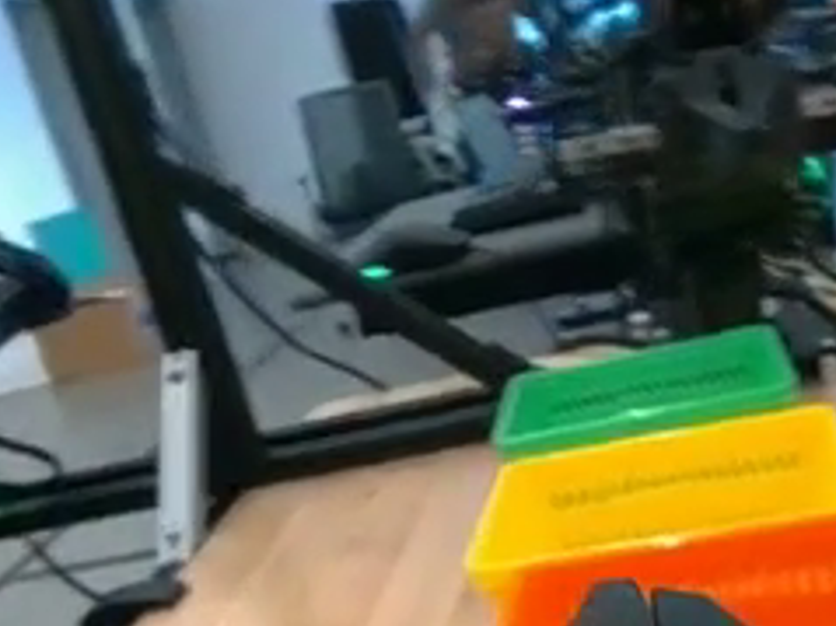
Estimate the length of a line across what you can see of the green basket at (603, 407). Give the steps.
Actual span ~ 15.6 cm
Edge pixels: (497, 423), (791, 362)
Apparent span = sqrt((791 - 497)**2 + (423 - 362)**2) = 300 px
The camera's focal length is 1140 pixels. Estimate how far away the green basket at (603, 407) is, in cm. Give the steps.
Depth = focal length * actual span / apparent span = 1140 * 15.6 / 300 = 59.3 cm
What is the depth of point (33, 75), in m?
5.072
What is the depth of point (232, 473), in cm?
78.2
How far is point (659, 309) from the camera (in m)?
0.783
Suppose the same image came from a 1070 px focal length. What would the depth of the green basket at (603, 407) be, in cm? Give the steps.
Depth = focal length * actual span / apparent span = 1070 * 15.6 / 300 = 55.6 cm
